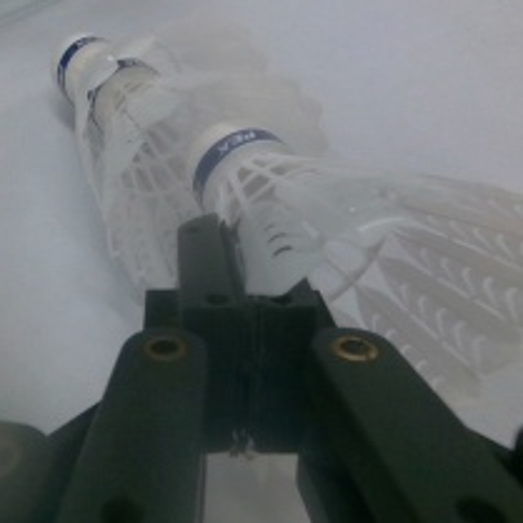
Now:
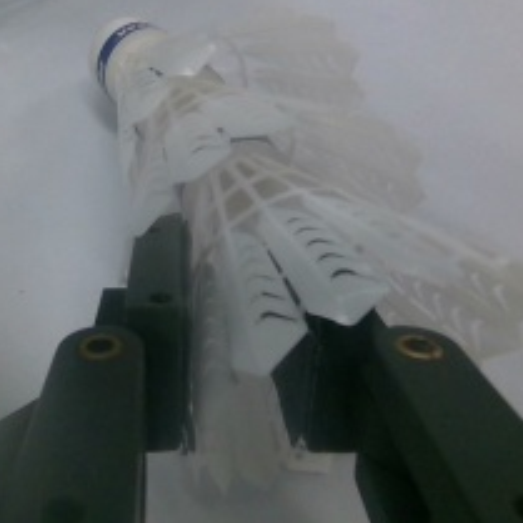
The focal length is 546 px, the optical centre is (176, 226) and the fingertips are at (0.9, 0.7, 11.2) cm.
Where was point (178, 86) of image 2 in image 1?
[119, 86]
